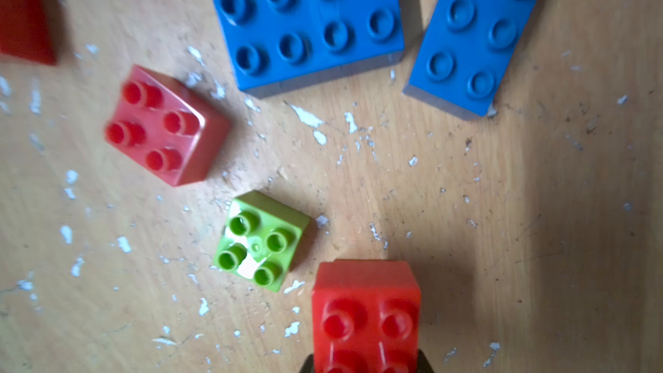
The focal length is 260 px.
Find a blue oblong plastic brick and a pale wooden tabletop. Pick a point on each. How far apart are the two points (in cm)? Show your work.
Blue oblong plastic brick: pixel (308, 35), depth ≈ 9.1 cm
Pale wooden tabletop: pixel (541, 230), depth ≈ 12.7 cm
Offset in the image plane ≈ 12.6 cm
Depth offset = 12.7 − 9.1 = 3.6 cm
Total distance = √(offset in the image plane² + depth offset²) = √(12.6² + 3.6²) = 13.1 cm
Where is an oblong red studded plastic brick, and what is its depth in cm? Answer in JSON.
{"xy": [365, 311], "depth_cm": 7.2}
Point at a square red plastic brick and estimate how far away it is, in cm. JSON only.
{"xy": [165, 125], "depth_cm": 9.6}
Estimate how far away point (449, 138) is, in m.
0.12
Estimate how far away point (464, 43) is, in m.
0.09
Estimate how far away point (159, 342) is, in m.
0.15
